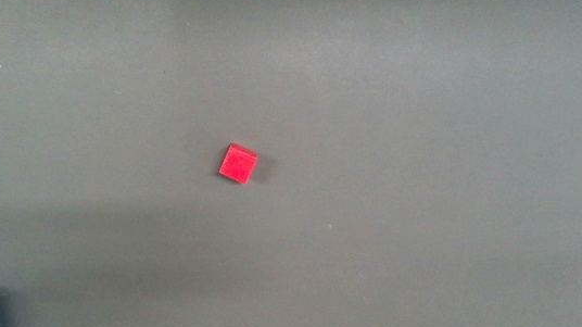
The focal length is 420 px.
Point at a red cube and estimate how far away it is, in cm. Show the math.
Pixel: (237, 166)
Edge pixels: (232, 178), (245, 149)
Span in pixels = sqrt((245 - 232)^2 + (178 - 149)^2) = 32 px
Physical span ≈ 3.8 cm
Depth = focal length * physical span / span in pixels = 420 * 3.8 / 32 = 49.9 cm
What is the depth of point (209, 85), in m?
0.513
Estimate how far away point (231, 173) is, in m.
0.512
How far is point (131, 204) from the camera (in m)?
0.553
